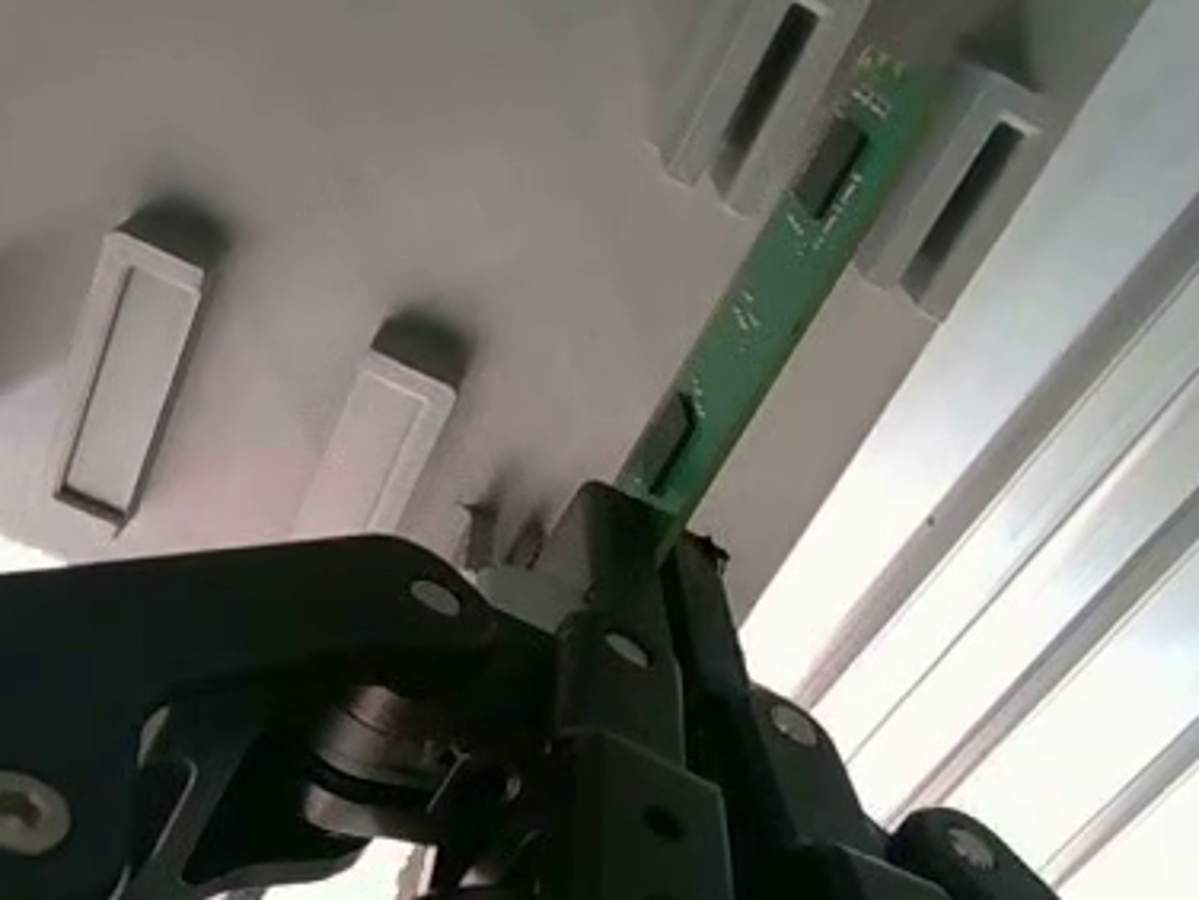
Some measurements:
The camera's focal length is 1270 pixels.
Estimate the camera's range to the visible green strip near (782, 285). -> 15.9 cm
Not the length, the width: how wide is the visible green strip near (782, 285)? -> 1.1 cm
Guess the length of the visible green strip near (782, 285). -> 6.1 cm
